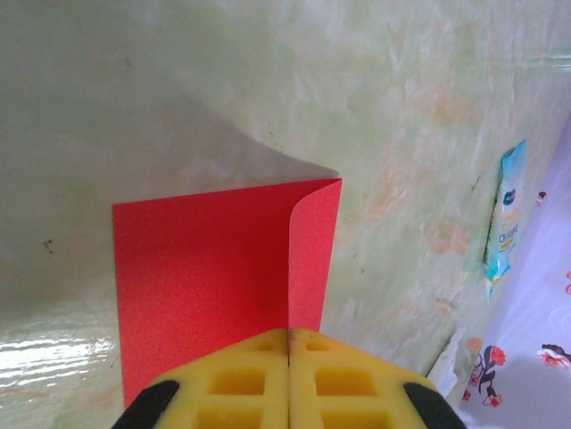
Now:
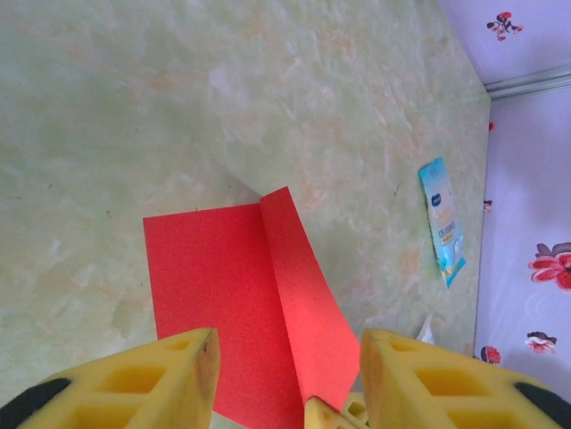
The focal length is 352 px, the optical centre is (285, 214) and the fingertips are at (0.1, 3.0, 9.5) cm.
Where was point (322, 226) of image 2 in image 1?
[391, 235]
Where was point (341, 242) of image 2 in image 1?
[405, 254]
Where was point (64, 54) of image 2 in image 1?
out of view
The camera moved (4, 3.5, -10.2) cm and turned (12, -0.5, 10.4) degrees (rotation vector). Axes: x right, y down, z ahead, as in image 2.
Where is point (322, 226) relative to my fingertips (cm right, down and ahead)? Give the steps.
Match in image 1: (391, 235)
Lens distortion: small
Corrected for the turn = (391, 235) rotated by (-12, 0.5, -10.4) degrees = (406, 290)
Disparity in x = 406 - 322 = 84 px
Pixels from centre = 406 - 285 = 121 px
Depth = (focal length * move right - pixels from centre * move ahead) / disparity = (352 * 4 - 121 * (-10.2)) / 84 = (1408 - (-1234.2)) / 84 = 2642.2 / 84 = 31.5 cm
Right of the camera = (x - centre x) * depth / focal length = (322 - 285) * 31.5 / 352 = 3.3 cm
Down from the camera = (y - centre y) * depth / focal length = (226 - 214) * 31.5 / 352 = 1.1 cm
From the fingertips = (right, down, depth) - fingertips = (3.3, 1.1, 31.5) - (0.1, 3.0, 9.5) = (3.2, -1.9, 22.0) cm
Between the fingers? no
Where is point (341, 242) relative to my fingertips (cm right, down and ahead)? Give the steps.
Match in image 1: (405, 254)
Lens distortion: small
Corrected for the turn = (405, 254) rotated by (-12, 0.5, -10.4) degrees = (426, 307)
Disparity in x = 426 - 341 = 85 px
Pixels from centre = 426 - 285 = 141 px
Depth = (focal length * move right - pixels from centre * move ahead) / disparity = (352 * 4 - 141 * (-10.2)) / 85 = (1408 - (-1438.2)) / 85 = 2846.2 / 85 = 33.5 cm
Right of the camera = (x - centre x) * depth / focal length = (341 - 285) * 33.5 / 352 = 5.3 cm
Down from the camera = (y - centre y) * depth / focal length = (242 - 214) * 33.5 / 352 = 2.7 cm
From the fingertips = (right, down, depth) - fingertips = (5.3, 2.7, 33.5) - (0.1, 3.0, 9.5) = (5.2, -0.3, 24.0) cm
Between the fingers? no
